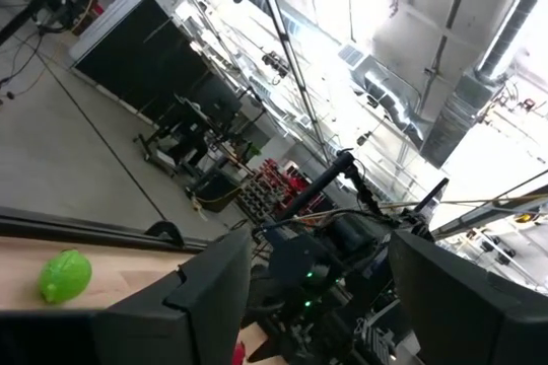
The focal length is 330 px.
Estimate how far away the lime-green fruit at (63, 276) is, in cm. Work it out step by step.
Real size ≈ 5.4 cm
Edges: (48, 261), (80, 293)
Apparent size = √((80 - 48)² + (293 - 261)²) = 45 px
Distance = focal length × real size / apparent size = 330 × 5.4 / 45 = 39.6 cm
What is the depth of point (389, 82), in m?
3.913
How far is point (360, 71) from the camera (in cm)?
391.3
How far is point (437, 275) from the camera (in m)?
0.077
